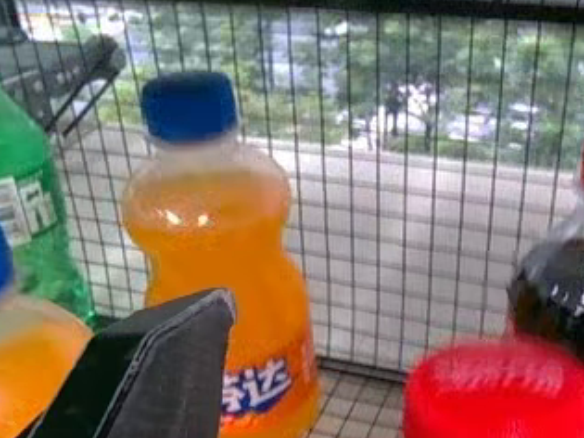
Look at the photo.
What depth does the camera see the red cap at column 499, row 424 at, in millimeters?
That's 109 millimeters.
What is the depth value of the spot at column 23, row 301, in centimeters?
The depth is 18.0 centimeters.
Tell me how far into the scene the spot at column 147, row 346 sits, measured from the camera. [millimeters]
Its depth is about 78 millimeters.
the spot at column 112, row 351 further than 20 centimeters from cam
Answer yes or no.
no
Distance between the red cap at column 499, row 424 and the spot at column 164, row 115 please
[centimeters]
I get 17.0 centimeters.
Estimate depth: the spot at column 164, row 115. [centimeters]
It's about 24.8 centimeters away.
